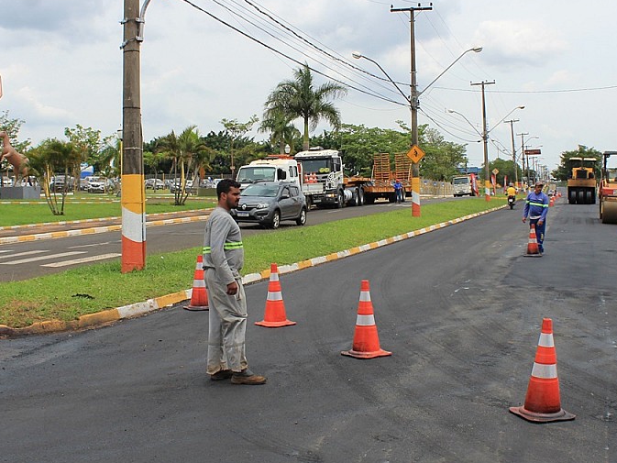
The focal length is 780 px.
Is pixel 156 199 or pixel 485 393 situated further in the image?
pixel 156 199

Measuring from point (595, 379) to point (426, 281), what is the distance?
6.91 meters

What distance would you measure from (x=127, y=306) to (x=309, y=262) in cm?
671

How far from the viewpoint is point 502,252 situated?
63.3 ft

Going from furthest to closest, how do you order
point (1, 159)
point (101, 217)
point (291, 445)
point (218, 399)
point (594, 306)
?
1. point (1, 159)
2. point (101, 217)
3. point (594, 306)
4. point (218, 399)
5. point (291, 445)

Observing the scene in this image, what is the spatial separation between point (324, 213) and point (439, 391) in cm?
3228

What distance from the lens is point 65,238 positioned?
23.2 meters

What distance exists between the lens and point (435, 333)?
9.28 metres

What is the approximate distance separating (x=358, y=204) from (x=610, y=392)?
41.5m

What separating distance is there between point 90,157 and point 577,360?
64.4 meters

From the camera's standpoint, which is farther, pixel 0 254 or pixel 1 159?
pixel 1 159

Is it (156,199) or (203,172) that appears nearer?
(156,199)

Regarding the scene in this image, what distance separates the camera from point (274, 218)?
88.7ft

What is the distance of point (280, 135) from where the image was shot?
59.4m

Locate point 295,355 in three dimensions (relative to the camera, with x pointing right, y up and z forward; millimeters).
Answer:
(-136, -1292, 8152)

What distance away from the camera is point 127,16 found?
45.1 feet

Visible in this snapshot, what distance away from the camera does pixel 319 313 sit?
10651 millimetres

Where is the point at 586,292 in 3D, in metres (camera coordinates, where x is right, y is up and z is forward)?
(4.46, -0.97, 12.54)

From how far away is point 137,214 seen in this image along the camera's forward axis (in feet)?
44.4

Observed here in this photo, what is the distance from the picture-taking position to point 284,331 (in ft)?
30.9

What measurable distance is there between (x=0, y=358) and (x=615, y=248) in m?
16.2

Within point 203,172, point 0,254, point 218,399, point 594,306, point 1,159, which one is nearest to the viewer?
point 218,399

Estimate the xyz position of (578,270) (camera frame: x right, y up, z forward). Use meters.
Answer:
(5.31, -0.77, 15.35)
